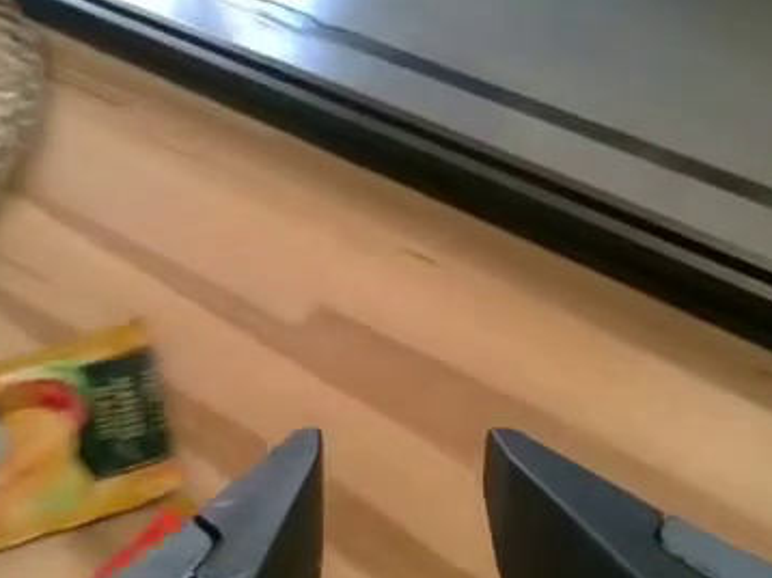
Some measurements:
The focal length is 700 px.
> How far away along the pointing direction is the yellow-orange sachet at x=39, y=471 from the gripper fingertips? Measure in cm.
8.4
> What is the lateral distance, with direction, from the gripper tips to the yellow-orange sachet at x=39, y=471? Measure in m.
left: 0.102
